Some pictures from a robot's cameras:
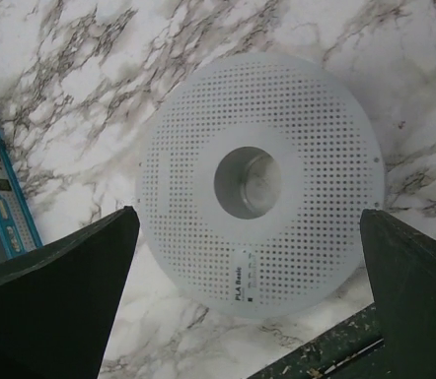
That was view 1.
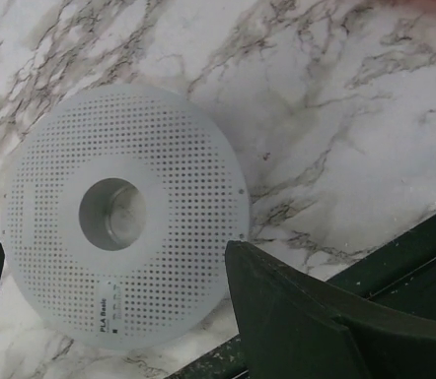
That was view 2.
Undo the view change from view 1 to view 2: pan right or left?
Left.

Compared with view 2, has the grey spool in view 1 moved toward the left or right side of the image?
Right.

